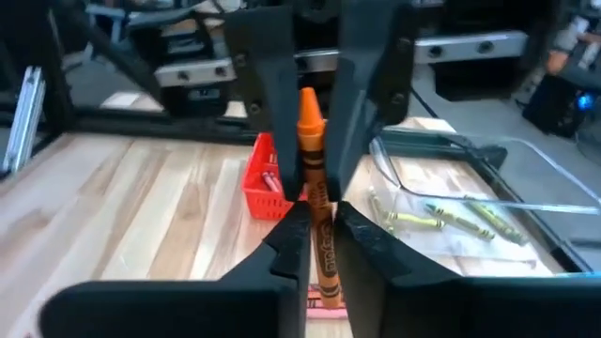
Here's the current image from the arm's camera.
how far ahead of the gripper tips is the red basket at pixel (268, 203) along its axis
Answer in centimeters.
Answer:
About 23.4cm
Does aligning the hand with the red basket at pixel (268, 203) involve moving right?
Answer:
No
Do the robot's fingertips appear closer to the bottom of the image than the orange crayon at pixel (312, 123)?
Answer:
Yes
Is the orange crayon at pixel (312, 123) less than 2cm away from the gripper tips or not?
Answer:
No
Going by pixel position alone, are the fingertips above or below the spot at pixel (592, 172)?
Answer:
Below
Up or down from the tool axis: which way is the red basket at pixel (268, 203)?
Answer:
Down
